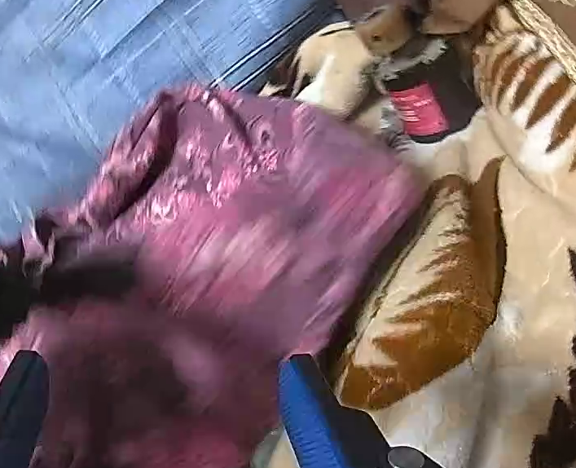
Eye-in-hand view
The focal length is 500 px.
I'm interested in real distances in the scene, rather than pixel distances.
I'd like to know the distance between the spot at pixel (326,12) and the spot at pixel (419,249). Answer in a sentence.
distance from the spot at pixel (326,12) to the spot at pixel (419,249) is roughly 25.7 centimeters
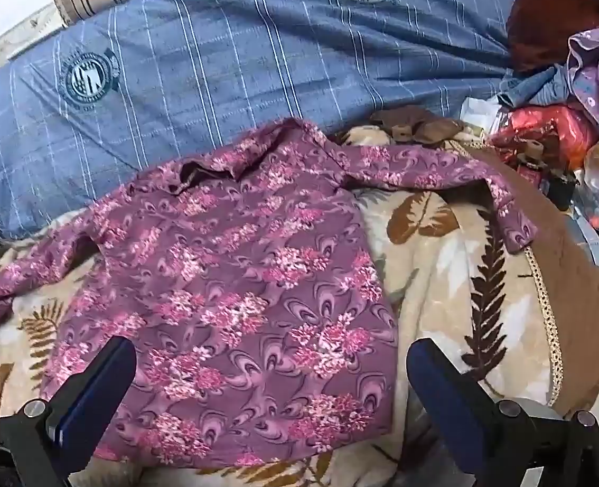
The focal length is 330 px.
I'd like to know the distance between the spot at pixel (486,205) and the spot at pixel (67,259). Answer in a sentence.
distance from the spot at pixel (486,205) to the spot at pixel (67,259) is roughly 55.3 centimeters
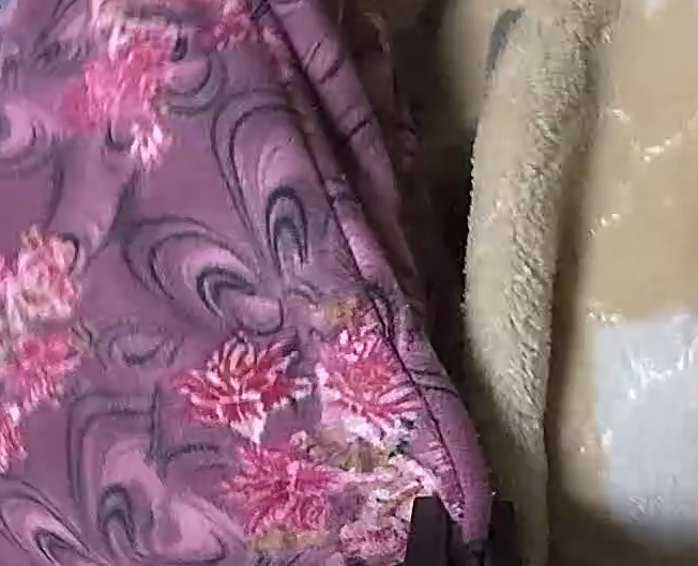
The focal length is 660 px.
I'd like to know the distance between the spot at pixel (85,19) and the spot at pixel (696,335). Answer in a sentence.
distance from the spot at pixel (85,19) to the spot at pixel (696,335) is roughly 15.9 centimeters
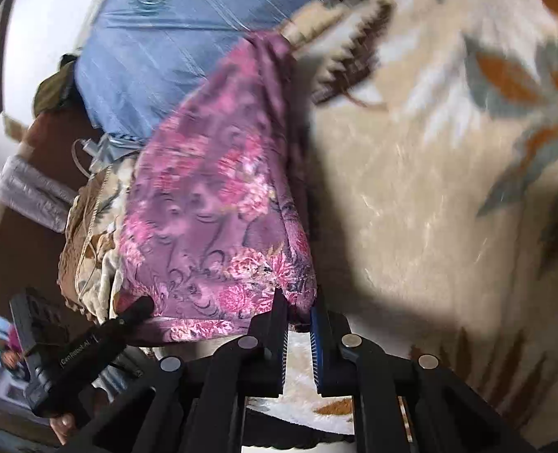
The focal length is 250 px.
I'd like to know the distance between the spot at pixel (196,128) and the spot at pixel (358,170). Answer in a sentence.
distance from the spot at pixel (196,128) to the spot at pixel (358,170) is roughly 14.6 centimeters
